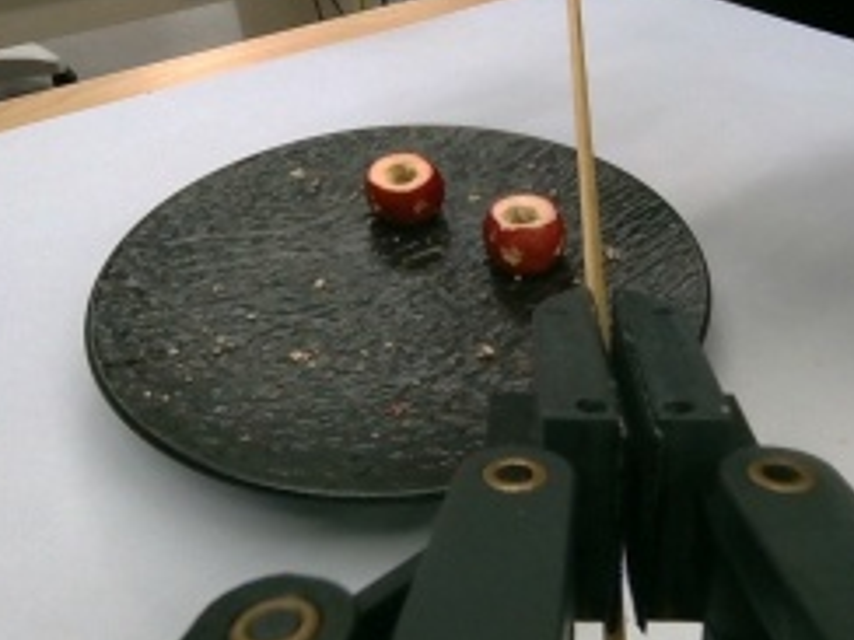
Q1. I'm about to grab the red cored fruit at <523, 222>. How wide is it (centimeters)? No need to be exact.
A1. 3 cm

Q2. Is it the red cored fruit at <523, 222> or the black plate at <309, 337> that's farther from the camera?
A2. the red cored fruit

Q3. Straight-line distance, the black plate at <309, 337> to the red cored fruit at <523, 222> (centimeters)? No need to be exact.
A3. 9 cm

